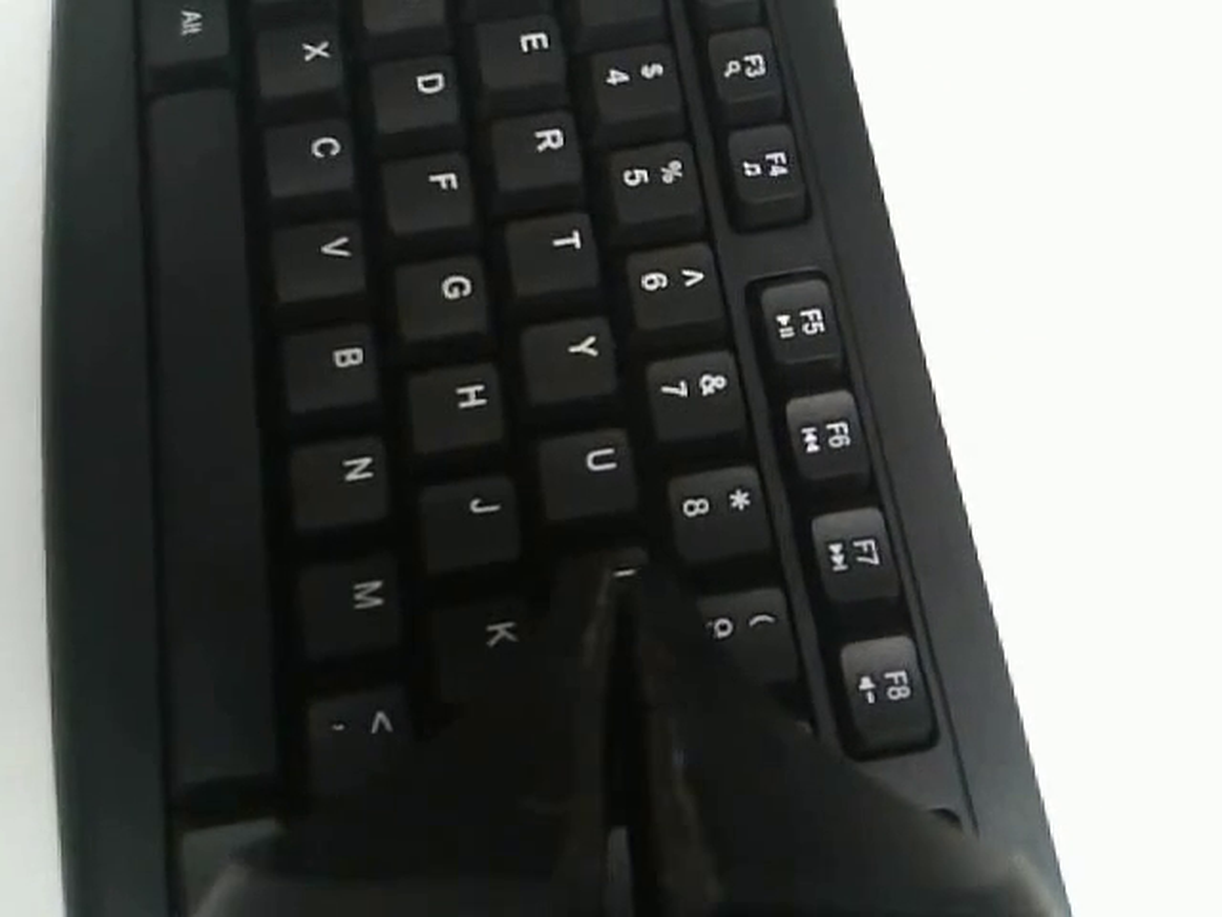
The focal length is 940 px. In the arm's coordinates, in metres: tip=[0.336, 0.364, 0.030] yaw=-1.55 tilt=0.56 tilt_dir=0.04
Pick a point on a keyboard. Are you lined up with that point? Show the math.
Keyboard: at (440, 285)
Spot straight below the gripper: (618, 676)
Offset right in the image ≈ -0.030 m
Offset up in the image ≈ 0.062 m
Image right, in the arm's axes = (cos(yaw), sin(yaw)) = (cos(-1.55), sin(-1.55)) = (0.021, -1.000)
Image up, in the arm's axes = (-sin(yaw), cos(yaw)) = (1.000, 0.021)
Move = offset right · image right + offset up · image up = -0.030 · (0.021, -1.000) + 0.062 · (1.000, 0.021) = (0.061, 0.031) m
New position = tip + move = (0.336, 0.364) + (0.061, 0.031) = (0.397, 0.395) m
Length of the move = √(0.061² + 0.031²) = 0.068 m
Lined up (within 0.02 m)? 0.068 ≥ 0.02, so no
